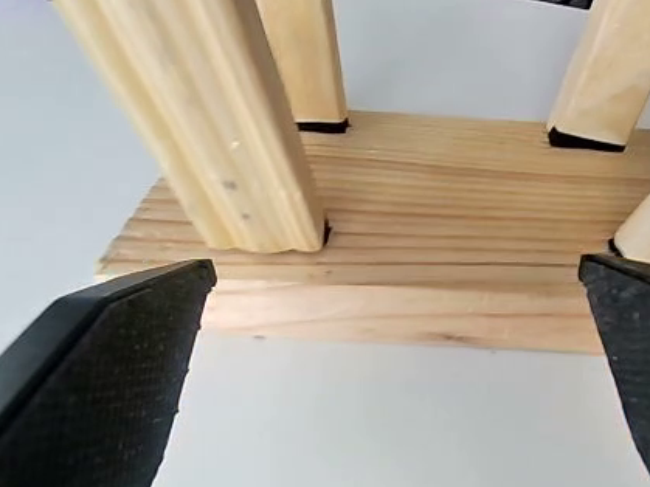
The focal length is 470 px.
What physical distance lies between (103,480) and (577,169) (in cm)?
20.9

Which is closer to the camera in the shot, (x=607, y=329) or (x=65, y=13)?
(x=607, y=329)

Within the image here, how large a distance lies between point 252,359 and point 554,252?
0.363 feet

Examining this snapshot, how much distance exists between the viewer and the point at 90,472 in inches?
2.60

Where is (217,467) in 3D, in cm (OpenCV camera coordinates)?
(-2.8, 6.0, 13.2)

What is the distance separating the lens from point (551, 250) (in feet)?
0.520

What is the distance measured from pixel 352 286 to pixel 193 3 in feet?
0.284

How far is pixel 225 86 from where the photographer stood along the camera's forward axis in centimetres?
11.6

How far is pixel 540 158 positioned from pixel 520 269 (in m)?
0.083

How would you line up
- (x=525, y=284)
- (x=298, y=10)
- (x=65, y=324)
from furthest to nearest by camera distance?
(x=298, y=10) > (x=525, y=284) > (x=65, y=324)

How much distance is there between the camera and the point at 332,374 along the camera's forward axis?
0.502 feet

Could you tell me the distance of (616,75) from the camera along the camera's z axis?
19.3 cm

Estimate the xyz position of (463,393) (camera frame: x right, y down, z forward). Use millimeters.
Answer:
(44, 48, 146)

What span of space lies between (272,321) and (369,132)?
0.360 feet

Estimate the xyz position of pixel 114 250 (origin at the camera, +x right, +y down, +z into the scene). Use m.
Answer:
(-0.070, 0.002, 0.167)

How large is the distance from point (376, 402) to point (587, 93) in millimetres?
165

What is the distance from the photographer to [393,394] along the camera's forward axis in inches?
5.76

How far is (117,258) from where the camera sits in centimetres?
16.3

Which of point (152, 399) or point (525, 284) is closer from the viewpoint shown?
point (152, 399)

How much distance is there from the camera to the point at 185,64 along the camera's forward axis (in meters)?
0.113

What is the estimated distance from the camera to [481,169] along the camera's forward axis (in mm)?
202

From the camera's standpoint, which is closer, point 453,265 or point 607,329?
point 607,329

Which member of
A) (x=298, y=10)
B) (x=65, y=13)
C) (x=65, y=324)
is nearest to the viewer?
(x=65, y=324)
